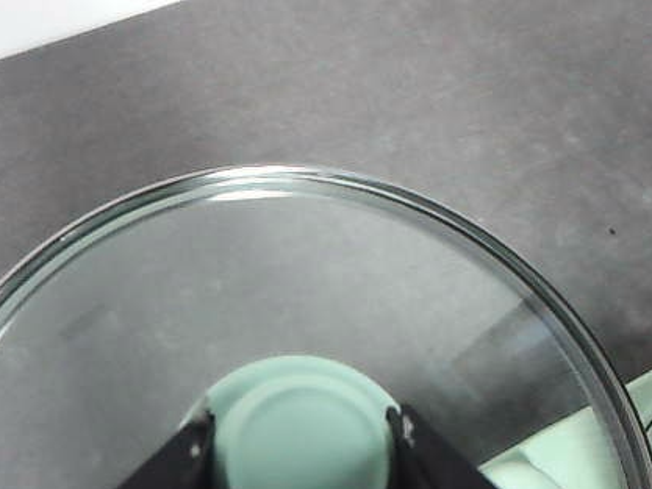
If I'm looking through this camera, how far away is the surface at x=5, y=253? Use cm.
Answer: 41.9 cm
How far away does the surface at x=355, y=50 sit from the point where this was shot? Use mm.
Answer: 510 mm
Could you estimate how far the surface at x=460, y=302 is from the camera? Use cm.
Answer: 41.5 cm
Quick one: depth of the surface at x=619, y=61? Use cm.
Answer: 52.5 cm
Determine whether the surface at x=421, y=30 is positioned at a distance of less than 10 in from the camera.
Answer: no
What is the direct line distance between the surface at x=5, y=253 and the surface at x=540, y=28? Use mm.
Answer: 400 mm
